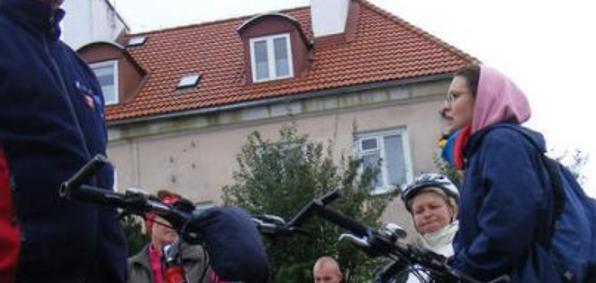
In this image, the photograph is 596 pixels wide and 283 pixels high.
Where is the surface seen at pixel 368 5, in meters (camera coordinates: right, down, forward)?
(1.94, -3.71, 26.54)

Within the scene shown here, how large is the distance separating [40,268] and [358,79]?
765 inches

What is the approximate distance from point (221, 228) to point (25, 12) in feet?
3.54

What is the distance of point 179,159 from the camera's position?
2251cm

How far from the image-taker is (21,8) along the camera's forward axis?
325 centimetres

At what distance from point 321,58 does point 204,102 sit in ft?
10.3

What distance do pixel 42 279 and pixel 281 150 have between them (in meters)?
14.8

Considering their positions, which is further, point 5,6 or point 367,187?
point 367,187

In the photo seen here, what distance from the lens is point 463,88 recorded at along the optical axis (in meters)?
4.04

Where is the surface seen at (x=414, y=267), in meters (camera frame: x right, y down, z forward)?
(0.38, 0.41, 3.17)

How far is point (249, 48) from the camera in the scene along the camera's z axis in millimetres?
23955

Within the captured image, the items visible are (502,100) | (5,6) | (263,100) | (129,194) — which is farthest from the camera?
(263,100)

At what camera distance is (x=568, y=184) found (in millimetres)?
3769

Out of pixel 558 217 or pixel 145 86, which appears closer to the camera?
pixel 558 217

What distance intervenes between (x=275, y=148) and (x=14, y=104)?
14.6 meters

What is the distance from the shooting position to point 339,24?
80.7 feet

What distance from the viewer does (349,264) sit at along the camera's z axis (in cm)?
1496

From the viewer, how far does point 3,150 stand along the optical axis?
2911mm

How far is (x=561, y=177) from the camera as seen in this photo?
3.68 meters

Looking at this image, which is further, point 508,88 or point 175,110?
point 175,110

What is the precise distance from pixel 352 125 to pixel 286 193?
203 inches

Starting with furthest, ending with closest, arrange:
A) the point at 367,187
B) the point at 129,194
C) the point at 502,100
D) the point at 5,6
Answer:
1. the point at 367,187
2. the point at 502,100
3. the point at 5,6
4. the point at 129,194

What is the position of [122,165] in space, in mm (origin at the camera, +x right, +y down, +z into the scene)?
(-4119, 553, 23008)
